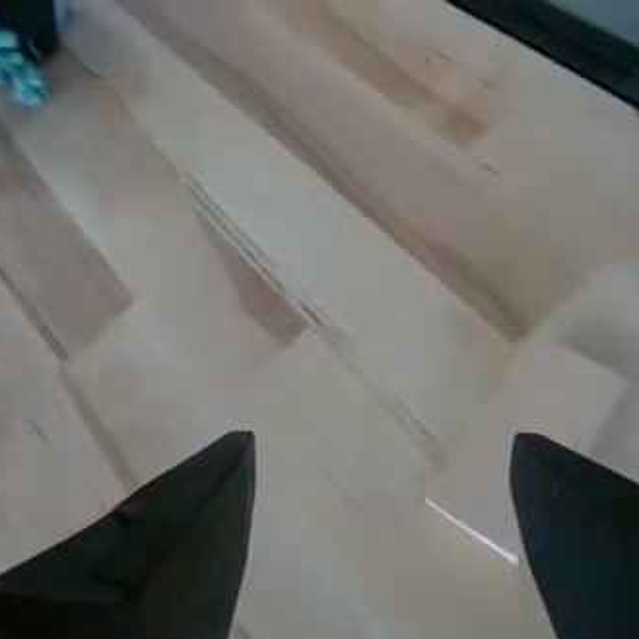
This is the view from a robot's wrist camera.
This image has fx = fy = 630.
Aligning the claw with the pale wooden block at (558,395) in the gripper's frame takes 2.2 inches right and 0.8 inches down.
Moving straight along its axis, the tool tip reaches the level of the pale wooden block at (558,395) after 3.1 inches.
